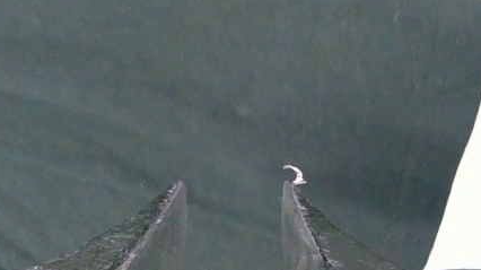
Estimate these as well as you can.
You're trying to reach the dark cloth near x=75, y=66. Move left or right?
left
Teleop check — nudging the hand 20 cm forward, would it still be short of the dark cloth near x=75, y=66? Answer yes or no.
no
